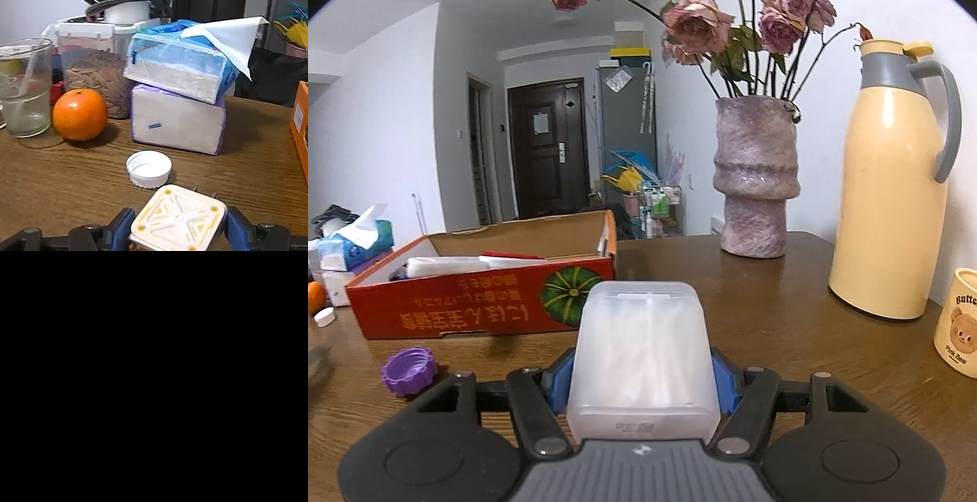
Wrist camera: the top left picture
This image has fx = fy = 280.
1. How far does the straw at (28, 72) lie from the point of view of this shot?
29.5 cm from the camera.
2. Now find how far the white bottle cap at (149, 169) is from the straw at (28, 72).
Roughly 17.8 cm.
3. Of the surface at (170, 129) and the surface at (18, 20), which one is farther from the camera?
The more distant is the surface at (18, 20).
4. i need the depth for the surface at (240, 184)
The surface at (240, 184) sits about 26.2 cm away.
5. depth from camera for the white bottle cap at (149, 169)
Roughly 25.7 cm from the viewpoint.
